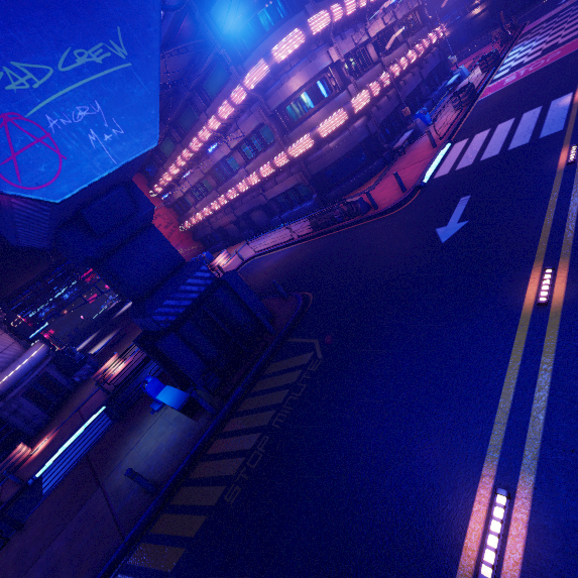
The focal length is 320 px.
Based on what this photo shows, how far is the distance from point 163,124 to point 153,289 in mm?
21082

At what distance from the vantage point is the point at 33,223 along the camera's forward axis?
9.08m

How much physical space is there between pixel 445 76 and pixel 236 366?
32923 mm

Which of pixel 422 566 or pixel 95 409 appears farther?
pixel 95 409

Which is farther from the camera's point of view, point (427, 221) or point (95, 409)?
point (95, 409)

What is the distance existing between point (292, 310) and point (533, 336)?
8.32 meters

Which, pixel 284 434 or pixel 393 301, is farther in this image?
pixel 393 301

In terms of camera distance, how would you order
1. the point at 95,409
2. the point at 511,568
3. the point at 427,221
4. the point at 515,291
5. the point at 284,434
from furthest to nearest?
1. the point at 95,409
2. the point at 427,221
3. the point at 284,434
4. the point at 515,291
5. the point at 511,568

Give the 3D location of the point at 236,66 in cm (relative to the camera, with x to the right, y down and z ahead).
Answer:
(-320, -1355, 1958)

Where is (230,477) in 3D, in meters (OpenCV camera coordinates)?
(-1.50, 4.83, 8.25)

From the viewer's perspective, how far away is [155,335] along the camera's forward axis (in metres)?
12.3

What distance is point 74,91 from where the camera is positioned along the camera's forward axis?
25.9 ft

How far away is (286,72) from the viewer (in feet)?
62.8

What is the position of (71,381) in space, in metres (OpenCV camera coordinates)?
(-18.05, 7.67, 26.45)

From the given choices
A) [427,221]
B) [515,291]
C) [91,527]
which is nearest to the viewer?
[515,291]

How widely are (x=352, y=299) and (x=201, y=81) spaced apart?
800 inches

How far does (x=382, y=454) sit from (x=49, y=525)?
42.0 ft

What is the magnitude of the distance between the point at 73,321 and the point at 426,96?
8030cm

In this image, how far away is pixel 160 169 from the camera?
31.6 metres

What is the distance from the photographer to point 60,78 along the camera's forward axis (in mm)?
7738

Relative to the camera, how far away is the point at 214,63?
20932mm

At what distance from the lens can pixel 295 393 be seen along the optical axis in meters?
9.30

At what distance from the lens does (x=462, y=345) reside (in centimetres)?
717
